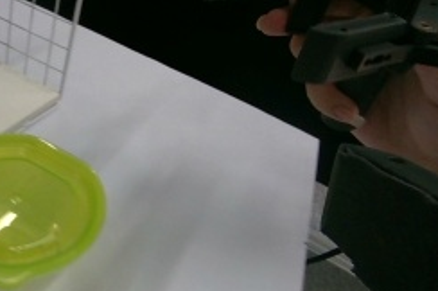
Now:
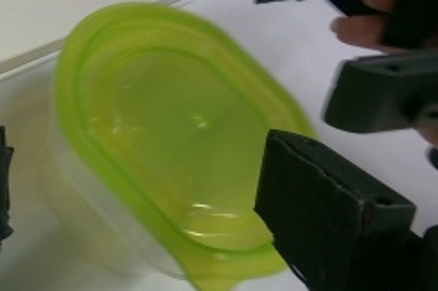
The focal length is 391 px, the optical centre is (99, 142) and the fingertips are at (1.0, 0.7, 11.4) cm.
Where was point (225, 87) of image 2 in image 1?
[42, 169]
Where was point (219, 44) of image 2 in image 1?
[33, 145]
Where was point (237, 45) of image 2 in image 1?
[45, 142]
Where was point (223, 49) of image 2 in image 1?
[36, 147]
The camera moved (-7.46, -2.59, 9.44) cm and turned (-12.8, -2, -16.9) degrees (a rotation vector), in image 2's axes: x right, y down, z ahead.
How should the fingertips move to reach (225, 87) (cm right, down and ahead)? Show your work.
Same point in image 1: (42, 169)
Lens distortion: small
With the camera's turn undone = (42, 169) rotated by (12.8, 2, 16.9) degrees = (63, 66)
Disparity in x = 63 − 225 = -162 px
Pixels from centre = 63 − 99 = -36 px
Depth = (focal length × move right − pixels from centre × move ahead) / disparity = (391 × (-7.46) − (-36) × 9.44) / (-162) = (-2916.86 − (-339.84)) / (-162) = -2577.02 / (-162) = 15.9 cm
Right of the camera = (x − centre x) × depth / focal length = (225 − 99) × 15.9 / 391 = 5.1 cm
Down from the camera = (y − centre y) × depth / focal length = (87 − 142) × 15.9 / 391 = -2.2 cm
From the fingertips = (right, down, depth) − fingertips = (5.1, -2.2, 15.9) − (1.0, 0.7, 11.4) = (4.1, -2.9, 4.5) cm
Would closing now pinch that exact spot? no
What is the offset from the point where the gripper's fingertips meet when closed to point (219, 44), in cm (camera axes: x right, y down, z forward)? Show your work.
Same point in image 1: (33, 145)
Lens distortion: small
With the camera's turn undone = (33, 145) rotated by (12.8, 2, 16.9) degrees = (60, 40)
Disparity in x = 60 − 219 = -159 px
Pixels from centre = 60 − 99 = -39 px
Depth = (focal length × move right − pixels from centre × move ahead) / disparity = (391 × (-7.46) − (-39) × 9.44) / (-159) = (-2916.86 − (-368.16)) / (-159) = -2548.7 / (-159) = 16.0 cm
Right of the camera = (x − centre x) × depth / focal length = (219 − 99) × 16.0 / 391 = 4.9 cm
Down from the camera = (y − centre y) × depth / focal length = (44 − 142) × 16.0 / 391 = -4.0 cm
From the fingertips = (right, down, depth) − fingertips = (4.9, -4.0, 16.0) − (1.0, 0.7, 11.4) = (3.9, -4.7, 4.6) cm
Would closing now pinch that exact spot? no
